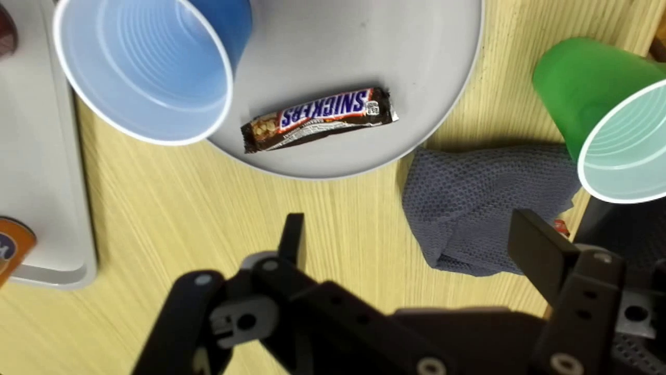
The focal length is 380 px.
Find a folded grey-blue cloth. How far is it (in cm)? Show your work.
Position in the image: (478, 209)
Edge pixels: (405, 214), (571, 207)
Size in pixels = sqrt((571 - 405)^2 + (214 - 207)^2) = 166 px
Real size ≈ 17.6 cm
Depth = focal length * real size / size in pixels = 380 * 17.6 / 166 = 40.3 cm
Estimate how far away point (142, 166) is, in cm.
39.1
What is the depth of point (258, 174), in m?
0.397
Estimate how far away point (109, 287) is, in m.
0.518
